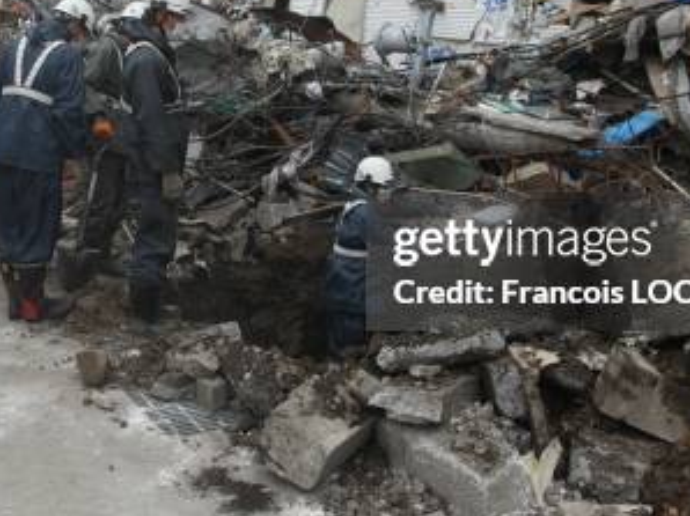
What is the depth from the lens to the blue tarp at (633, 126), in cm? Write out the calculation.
Opposite edges: (602, 144), (664, 112)
Real span across the view ≈ 41.1 cm
Apparent span = √((664 − 602)² + (144 − 112)²) = 70 px
Focal length ≈ 1060 px
Depth = focal length × real span ÷ apparent span = 1060 × 41.1 ÷ 70 = 622.4 cm
